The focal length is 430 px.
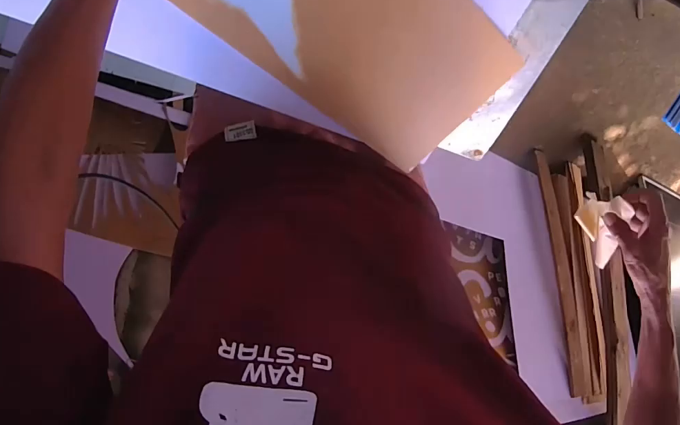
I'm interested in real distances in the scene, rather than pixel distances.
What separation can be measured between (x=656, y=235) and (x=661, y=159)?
1.596m

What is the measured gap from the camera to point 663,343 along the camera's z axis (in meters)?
0.363

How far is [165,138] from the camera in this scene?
3.874ft

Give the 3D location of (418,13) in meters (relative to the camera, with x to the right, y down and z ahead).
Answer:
(0.078, -0.208, 0.403)

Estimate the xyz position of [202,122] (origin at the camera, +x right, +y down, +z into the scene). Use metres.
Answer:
(-0.189, -0.117, 0.547)

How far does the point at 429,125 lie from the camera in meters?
0.487

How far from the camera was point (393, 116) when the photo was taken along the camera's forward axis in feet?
1.552

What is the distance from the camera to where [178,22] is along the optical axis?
1.286 ft

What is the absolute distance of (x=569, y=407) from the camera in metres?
1.073

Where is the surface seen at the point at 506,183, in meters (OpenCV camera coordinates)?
(0.595, -0.100, 1.435)

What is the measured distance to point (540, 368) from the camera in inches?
43.86

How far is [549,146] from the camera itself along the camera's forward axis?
1411mm

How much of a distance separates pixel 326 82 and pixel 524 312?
1.063 meters

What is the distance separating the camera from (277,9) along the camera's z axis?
1.261 feet
